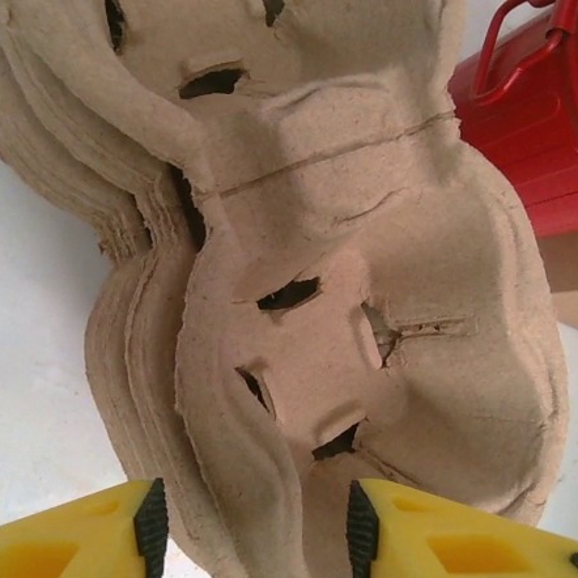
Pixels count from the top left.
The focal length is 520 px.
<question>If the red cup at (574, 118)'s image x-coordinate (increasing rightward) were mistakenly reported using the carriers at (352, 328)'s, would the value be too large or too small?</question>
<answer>Too small.</answer>
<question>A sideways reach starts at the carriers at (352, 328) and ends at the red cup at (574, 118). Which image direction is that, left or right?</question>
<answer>Right.</answer>
